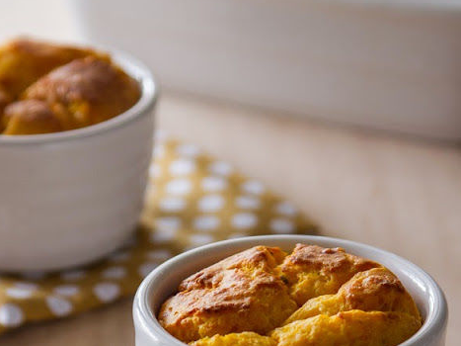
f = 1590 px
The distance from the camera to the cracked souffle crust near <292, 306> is 48.2 cm.
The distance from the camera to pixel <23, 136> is 60.6 cm.
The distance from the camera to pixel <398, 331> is 46.4 cm.
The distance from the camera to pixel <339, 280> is 48.7 cm.
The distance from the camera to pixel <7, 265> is 62.9 cm.
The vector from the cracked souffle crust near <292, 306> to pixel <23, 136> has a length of 17.0 cm.
